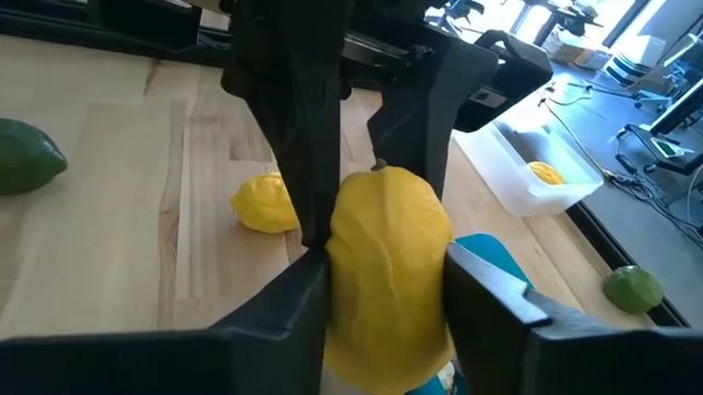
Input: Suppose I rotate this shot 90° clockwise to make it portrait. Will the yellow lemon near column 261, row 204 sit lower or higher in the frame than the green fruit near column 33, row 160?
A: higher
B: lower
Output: B
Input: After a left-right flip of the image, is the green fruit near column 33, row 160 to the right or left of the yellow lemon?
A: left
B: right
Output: B
